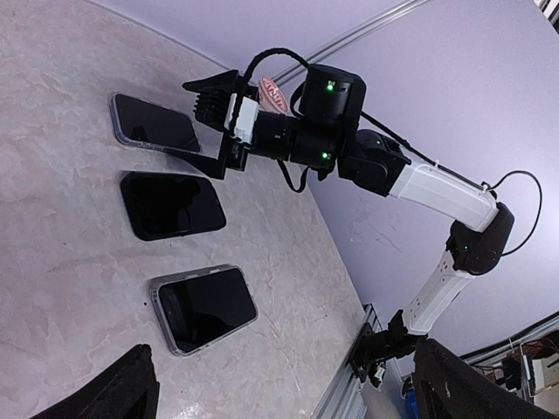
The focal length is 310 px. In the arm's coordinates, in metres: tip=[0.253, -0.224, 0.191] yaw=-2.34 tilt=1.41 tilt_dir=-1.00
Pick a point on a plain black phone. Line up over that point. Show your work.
Plain black phone: at (144, 124)
Where the gripper would land: (80, 390)
Error right in the image: about -0.056 m, after correcting for the viewing angle (in raw pixels, the point is right of the landing spot)
Error up in the image: about 0.302 m
Image right, in the arm's axes = (cos(yaw), sin(yaw)) = (cos(-2.34), sin(-2.34)) = (-0.696, -0.718)
Image up, in the arm's axes = (-sin(yaw), cos(yaw)) = (0.718, -0.696)
Move = error right * image right + error up * image up = -0.056 * (-0.696, -0.718) + 0.302 * (0.718, -0.696) = (0.256, -0.170) m
New position = tip + move = (0.253, -0.224) + (0.256, -0.170) = (0.509, -0.394) m
Length of the move = sqrt(0.256^2 + (-0.170)^2) = 0.307 m
Lined up before the move (within 0.02 m)? 0.307 >= 0.02, so no
